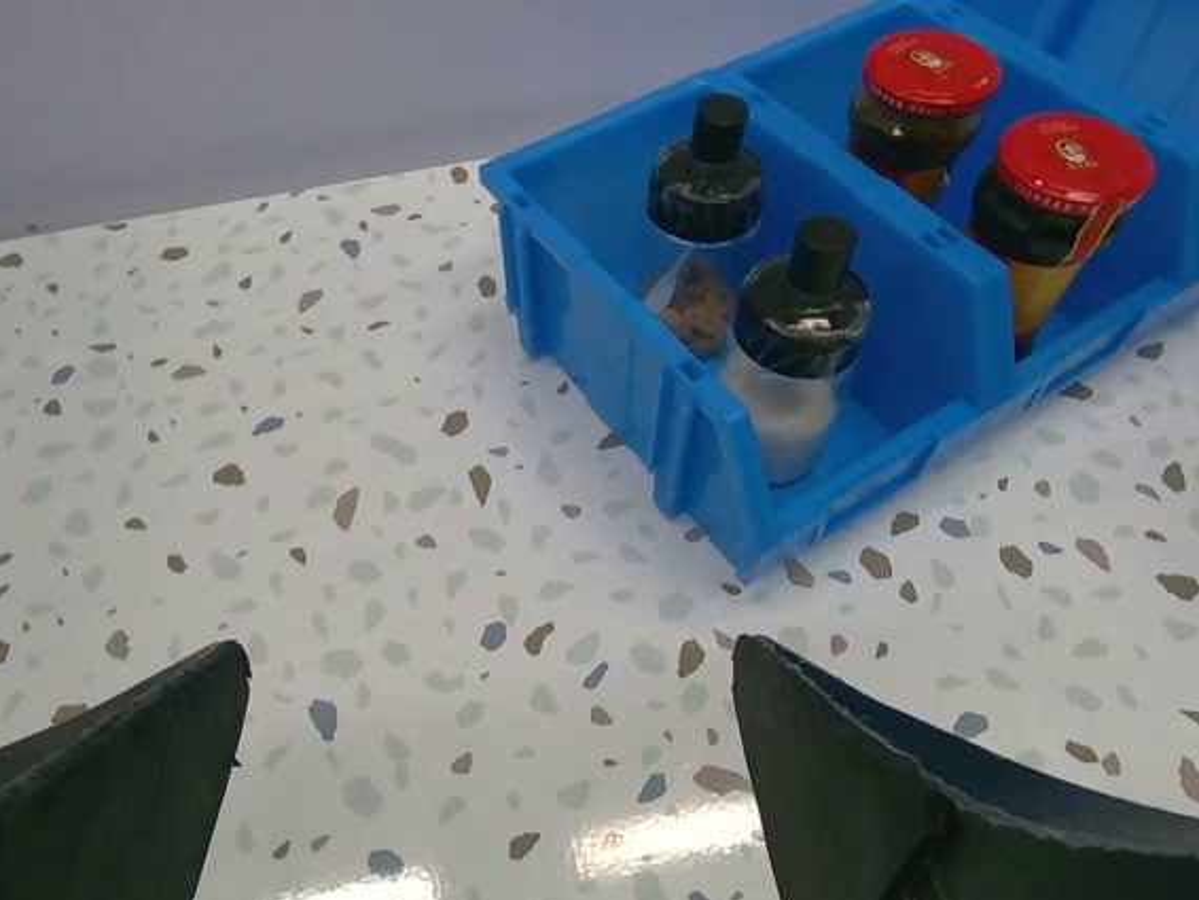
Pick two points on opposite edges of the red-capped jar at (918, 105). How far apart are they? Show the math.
Actual size: about 6.3 cm
Endpoints: (863, 78), (974, 134)
Size in the image = sqrt((974 - 863)^2 + (134 - 78)^2) = 124 px
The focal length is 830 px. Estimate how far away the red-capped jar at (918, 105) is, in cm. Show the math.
Depth = focal length * actual size / size in the image = 830 * 6.3 / 124 = 42.2 cm
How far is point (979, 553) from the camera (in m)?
0.421
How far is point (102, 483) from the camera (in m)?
0.466
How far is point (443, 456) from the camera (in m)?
0.467
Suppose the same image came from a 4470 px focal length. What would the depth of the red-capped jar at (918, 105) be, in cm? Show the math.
Depth = focal length * actual size / size in the image = 4470 * 6.3 / 124 = 227.1 cm
